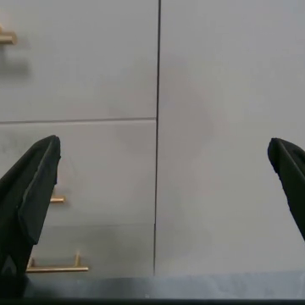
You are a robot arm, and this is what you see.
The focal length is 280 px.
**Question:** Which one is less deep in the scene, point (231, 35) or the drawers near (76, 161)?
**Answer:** point (231, 35)

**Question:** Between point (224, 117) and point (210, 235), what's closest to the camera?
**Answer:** point (224, 117)

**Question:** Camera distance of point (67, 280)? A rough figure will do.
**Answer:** 69 cm

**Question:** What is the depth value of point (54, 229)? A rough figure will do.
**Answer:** 51 cm

